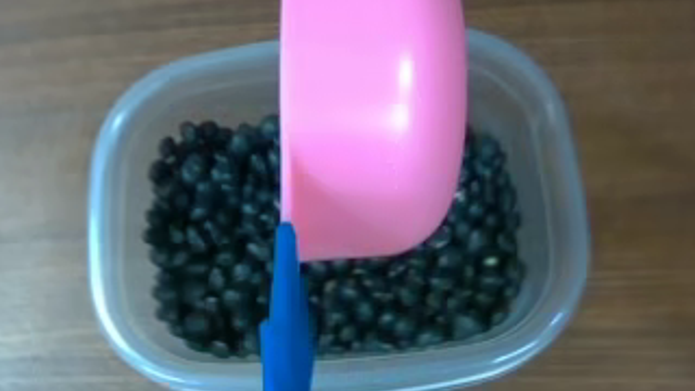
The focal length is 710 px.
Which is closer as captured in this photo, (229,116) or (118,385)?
(229,116)

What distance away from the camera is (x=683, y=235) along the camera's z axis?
0.290 metres

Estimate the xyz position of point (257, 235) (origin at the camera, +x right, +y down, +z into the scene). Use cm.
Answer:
(-3.4, 1.5, 26.3)

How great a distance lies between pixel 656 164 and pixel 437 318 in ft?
0.389

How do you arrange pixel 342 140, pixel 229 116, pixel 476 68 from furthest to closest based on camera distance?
pixel 229 116 → pixel 476 68 → pixel 342 140

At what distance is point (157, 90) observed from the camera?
0.795 feet

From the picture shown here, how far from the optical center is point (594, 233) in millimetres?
293

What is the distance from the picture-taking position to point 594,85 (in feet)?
1.014

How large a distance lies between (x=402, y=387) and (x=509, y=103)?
103mm

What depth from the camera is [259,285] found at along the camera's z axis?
258 mm

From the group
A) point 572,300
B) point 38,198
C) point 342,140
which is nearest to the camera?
point 342,140

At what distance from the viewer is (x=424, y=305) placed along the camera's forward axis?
0.258 m

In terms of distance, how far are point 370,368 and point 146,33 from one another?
20.2 cm

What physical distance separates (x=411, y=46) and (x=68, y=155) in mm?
240

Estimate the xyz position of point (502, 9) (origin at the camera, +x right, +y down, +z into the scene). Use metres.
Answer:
(0.069, -0.083, 0.321)

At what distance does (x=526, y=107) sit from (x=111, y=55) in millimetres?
198

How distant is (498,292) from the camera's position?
9.94 inches

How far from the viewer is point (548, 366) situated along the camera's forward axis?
28.0cm

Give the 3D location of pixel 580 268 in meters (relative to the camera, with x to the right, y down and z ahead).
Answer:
(0.071, 0.022, 0.219)

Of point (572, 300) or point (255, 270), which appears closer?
point (572, 300)

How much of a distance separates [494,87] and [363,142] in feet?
0.447

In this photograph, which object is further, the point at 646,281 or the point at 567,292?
the point at 646,281

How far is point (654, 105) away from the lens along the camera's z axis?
0.305 m
